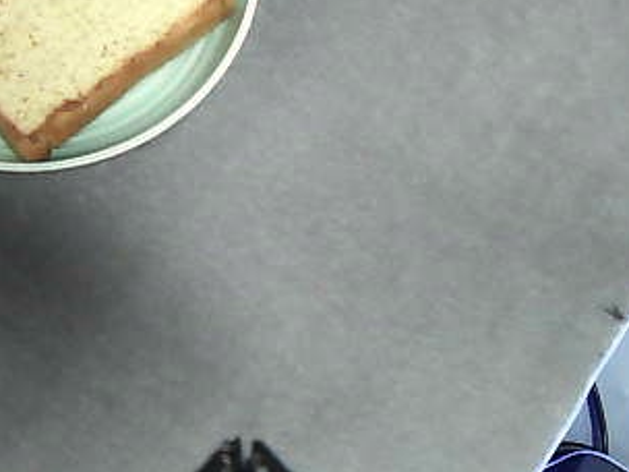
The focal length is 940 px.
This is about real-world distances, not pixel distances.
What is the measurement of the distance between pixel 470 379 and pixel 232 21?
0.595 ft

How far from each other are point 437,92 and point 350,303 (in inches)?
4.16

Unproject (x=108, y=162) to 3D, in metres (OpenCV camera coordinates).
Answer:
(-0.089, -0.032, 0.405)

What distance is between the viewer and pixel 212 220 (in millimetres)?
398

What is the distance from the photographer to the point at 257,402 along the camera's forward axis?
372mm

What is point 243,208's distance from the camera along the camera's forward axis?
40.0cm

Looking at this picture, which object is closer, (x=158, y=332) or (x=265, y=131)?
(x=158, y=332)

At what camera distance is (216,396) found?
37.2 cm

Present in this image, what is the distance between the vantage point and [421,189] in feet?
1.339

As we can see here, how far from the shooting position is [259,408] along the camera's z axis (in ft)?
1.218

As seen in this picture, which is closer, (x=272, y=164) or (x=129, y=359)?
(x=129, y=359)

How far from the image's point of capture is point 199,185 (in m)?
0.403

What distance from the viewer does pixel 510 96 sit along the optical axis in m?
0.425

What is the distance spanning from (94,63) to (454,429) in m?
0.210

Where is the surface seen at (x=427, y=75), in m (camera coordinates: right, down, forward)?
(0.050, -0.071, 0.427)

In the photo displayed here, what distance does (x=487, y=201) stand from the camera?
0.407m

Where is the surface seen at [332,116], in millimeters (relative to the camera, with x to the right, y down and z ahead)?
(8, -52, 418)

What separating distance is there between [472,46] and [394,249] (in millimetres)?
104

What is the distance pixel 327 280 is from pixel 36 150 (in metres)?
0.132

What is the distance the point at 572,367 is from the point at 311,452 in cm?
11.0

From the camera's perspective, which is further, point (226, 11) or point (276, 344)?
point (226, 11)
